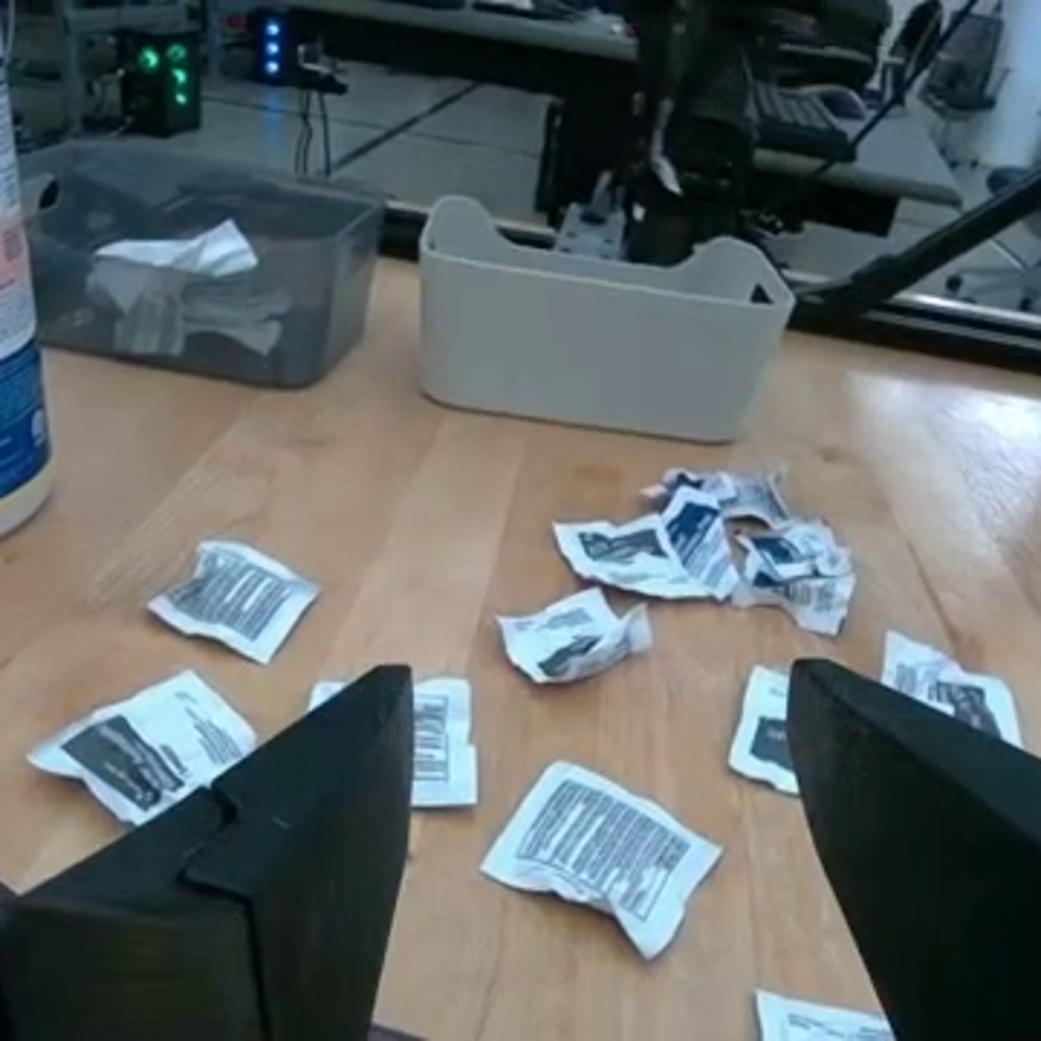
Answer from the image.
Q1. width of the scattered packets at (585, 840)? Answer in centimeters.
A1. Around 5.4 cm across.

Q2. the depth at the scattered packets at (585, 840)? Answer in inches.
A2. Depth: 10.3 in.

